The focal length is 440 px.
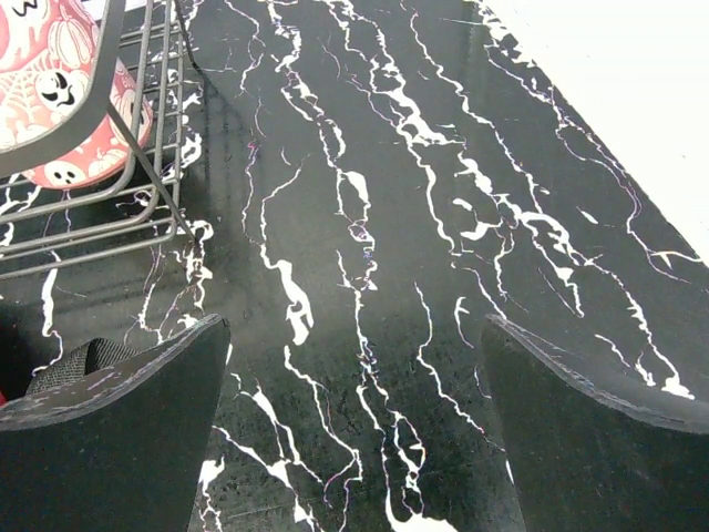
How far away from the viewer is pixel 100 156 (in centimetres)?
24.5

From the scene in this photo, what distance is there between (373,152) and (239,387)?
0.165 m

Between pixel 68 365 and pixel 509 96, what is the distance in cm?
30.4

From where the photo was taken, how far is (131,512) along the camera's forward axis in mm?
83

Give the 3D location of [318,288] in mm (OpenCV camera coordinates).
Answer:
(-22, 10, 239)

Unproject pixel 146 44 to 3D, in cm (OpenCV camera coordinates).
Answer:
(-11.4, -12.1, 23.1)

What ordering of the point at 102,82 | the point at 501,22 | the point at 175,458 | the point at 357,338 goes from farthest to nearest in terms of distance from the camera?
the point at 501,22
the point at 357,338
the point at 102,82
the point at 175,458

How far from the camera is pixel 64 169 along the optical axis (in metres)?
0.240

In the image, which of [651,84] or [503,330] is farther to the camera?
[651,84]

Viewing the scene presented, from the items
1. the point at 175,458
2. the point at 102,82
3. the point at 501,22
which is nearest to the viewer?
the point at 175,458

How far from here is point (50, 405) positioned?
0.076m

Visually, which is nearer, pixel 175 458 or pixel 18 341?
pixel 175 458

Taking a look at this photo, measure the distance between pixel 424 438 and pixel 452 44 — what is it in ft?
0.913

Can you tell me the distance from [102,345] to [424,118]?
235 mm

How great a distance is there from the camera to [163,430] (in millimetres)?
96

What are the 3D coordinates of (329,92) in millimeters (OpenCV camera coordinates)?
(-21, -129, 313)

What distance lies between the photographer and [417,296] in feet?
0.754

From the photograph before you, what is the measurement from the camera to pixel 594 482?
7.7 centimetres

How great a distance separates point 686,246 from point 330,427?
8.07 inches

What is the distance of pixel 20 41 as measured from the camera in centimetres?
19.2

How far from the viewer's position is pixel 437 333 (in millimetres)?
219

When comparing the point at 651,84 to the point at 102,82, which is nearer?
the point at 102,82

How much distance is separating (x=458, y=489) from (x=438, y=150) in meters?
0.193
